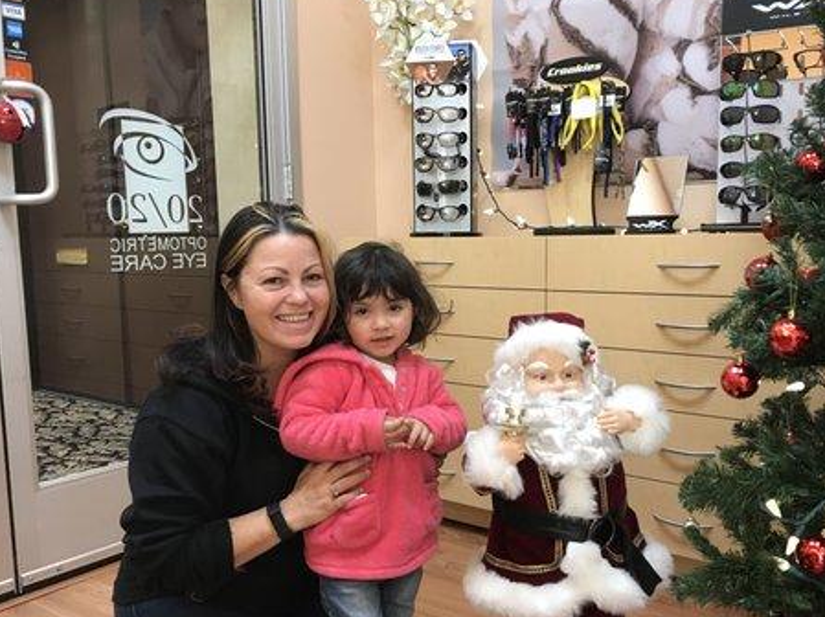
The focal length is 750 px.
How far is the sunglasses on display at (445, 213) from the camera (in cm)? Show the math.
Edge pixels: (415, 213), (467, 212)
Actual size: about 17.8 cm
Apparent size = sqrt((467 - 415)^2 + (213 - 212)^2) = 52 px
Depth = focal length * actual size / apparent size = 750 * 17.8 / 52 = 256.7 cm
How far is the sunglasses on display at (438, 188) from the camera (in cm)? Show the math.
Edge pixels: (415, 189), (468, 186)
Actual size: about 17.8 cm
Apparent size = sqrt((468 - 415)^2 + (189 - 186)^2) = 53 px
Depth = focal length * actual size / apparent size = 750 * 17.8 / 53 = 251.9 cm
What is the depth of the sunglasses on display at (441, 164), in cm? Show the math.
Edge pixels: (414, 164), (468, 162)
Actual size: about 18.2 cm
Apparent size = sqrt((468 - 414)^2 + (164 - 162)^2) = 54 px
Depth = focal length * actual size / apparent size = 750 * 18.2 / 54 = 252.8 cm
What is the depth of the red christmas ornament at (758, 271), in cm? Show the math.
Edge pixels: (770, 255), (744, 283)
Actual size: about 6.2 cm
Apparent size = sqrt((770 - 744)^2 + (283 - 255)^2) = 38 px
Depth = focal length * actual size / apparent size = 750 * 6.2 / 38 = 122.4 cm
